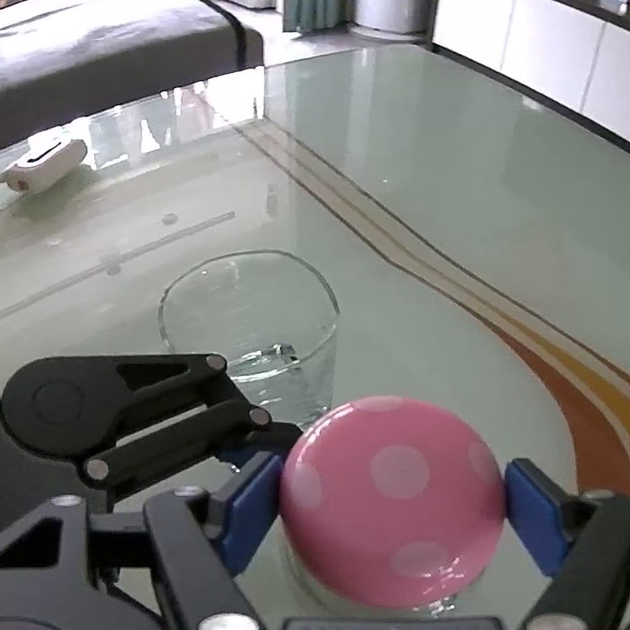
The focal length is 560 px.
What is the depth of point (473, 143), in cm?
60.4
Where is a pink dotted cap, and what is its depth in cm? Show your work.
Location: (390, 489)
Opposite edges: (285, 466), (498, 538)
Apparent size = √((498 − 285)² + (538 − 466)²) = 225 px
Real size ≈ 5.5 cm
Depth = focal length × real size ÷ apparent size = 560 × 5.5 ÷ 225 = 13.7 cm
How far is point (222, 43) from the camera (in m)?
1.059
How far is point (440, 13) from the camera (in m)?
2.420
